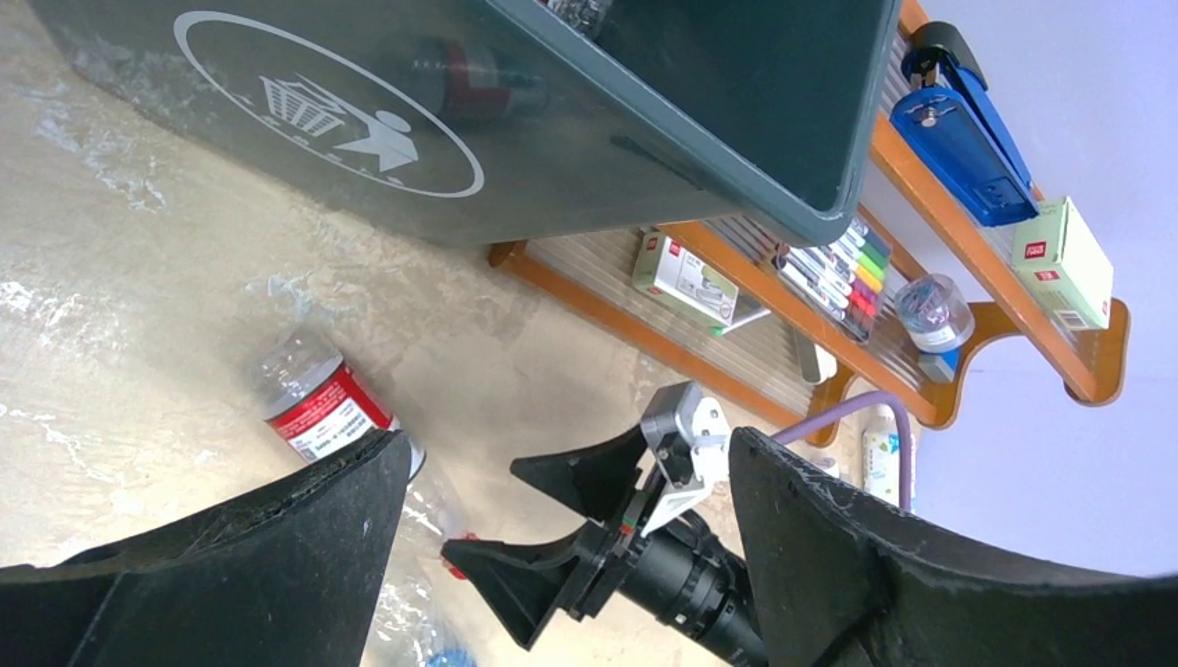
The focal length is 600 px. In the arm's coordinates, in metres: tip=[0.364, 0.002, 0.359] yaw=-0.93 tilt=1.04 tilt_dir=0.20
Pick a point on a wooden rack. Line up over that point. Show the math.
Wooden rack: pixel (574, 264)
Going straight down, the gripper lands at: (315, 392)
Offset right in the picture ≈ 0.231 m
Offset up in the picture ≈ 0.114 m
Picture right, in the arm's axes = (cos(yaw), sin(yaw)) = (cos(-0.93), sin(-0.93)) = (0.598, -0.802)
Picture up, in the arm's axes = (-sin(yaw), cos(yaw)) = (0.802, 0.598)
Move = offset right · picture right + offset up · picture up = 0.231 · (0.598, -0.802) + 0.114 · (0.802, 0.598) = (0.230, -0.117) m
Target = tip + move = (0.364, 0.002) + (0.230, -0.117) = (0.594, -0.115) m
Length of the move = √(0.230² + (-0.117)²) = 0.258 m
Lined up to begin with (within 0.02 m)? 0.258 ≥ 0.02, so no
